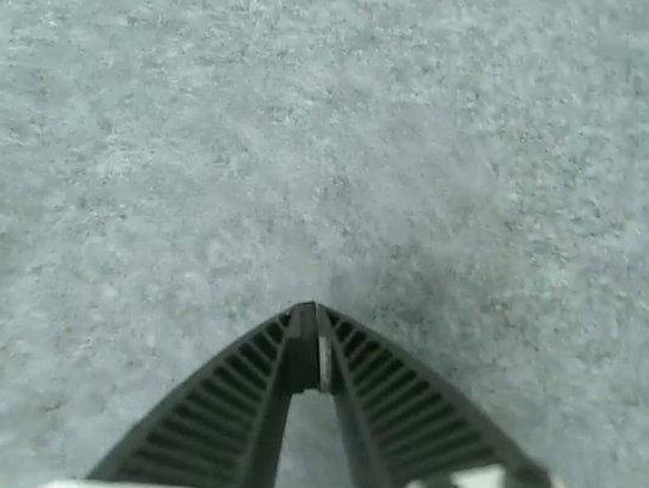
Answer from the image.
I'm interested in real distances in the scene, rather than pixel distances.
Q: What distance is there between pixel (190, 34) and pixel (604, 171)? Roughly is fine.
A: ~8 in.
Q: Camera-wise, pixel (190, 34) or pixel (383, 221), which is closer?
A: Pixel (383, 221).
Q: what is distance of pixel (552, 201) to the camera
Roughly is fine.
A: ~9 in.
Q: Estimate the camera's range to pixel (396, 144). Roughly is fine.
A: ~10 in.
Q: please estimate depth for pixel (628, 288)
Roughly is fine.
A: ~9 in.
